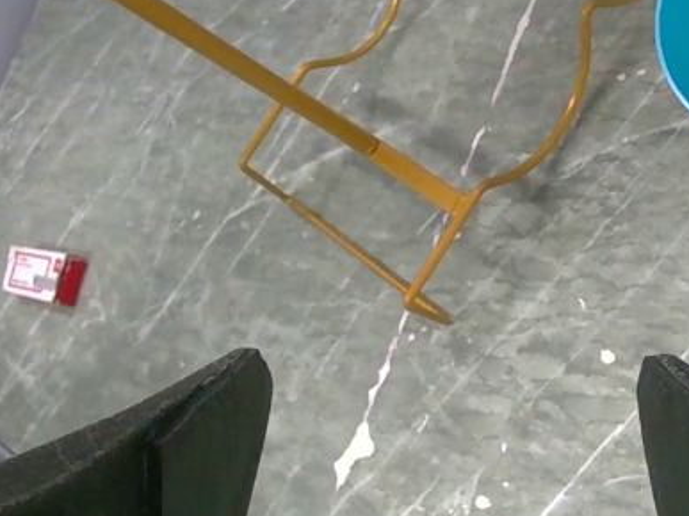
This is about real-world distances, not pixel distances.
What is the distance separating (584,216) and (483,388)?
0.101 metres

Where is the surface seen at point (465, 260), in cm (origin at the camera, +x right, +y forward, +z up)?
(6.5, 40.9, -0.1)

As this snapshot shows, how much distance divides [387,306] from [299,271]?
70 millimetres

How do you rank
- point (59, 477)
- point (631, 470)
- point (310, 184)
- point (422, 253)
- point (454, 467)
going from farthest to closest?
point (310, 184) > point (422, 253) > point (454, 467) > point (631, 470) > point (59, 477)

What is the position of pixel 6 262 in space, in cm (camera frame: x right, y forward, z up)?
(-26.5, 67.2, -0.4)

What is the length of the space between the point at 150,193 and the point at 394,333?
24.4 centimetres

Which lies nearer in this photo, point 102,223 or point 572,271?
point 572,271

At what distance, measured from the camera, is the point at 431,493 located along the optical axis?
1.270 feet

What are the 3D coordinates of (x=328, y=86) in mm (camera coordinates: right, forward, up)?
(-8, 504, 109)

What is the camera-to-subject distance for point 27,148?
0.696m

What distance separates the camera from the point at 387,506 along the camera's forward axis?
15.80 inches

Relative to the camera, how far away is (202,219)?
544 mm

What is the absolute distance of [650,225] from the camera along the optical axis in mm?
351

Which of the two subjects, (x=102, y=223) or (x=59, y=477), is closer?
(x=59, y=477)

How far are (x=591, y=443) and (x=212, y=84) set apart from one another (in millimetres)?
372

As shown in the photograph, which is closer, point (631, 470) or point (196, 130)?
point (631, 470)

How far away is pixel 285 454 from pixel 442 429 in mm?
103

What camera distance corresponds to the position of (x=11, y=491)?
86 millimetres

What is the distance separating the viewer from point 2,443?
2.012 feet

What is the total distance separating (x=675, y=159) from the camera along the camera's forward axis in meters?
0.352

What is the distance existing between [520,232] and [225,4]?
1.029 feet

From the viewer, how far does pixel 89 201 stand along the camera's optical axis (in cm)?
62.5

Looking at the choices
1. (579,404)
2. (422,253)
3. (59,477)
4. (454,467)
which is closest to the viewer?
(59,477)
